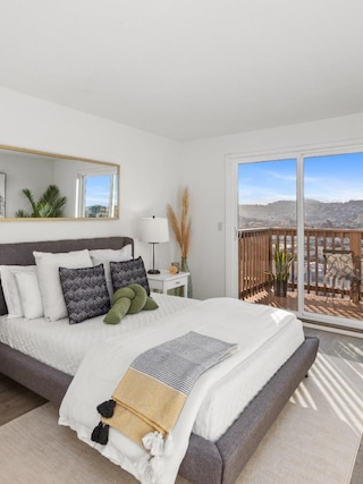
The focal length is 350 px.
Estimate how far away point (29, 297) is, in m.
2.770
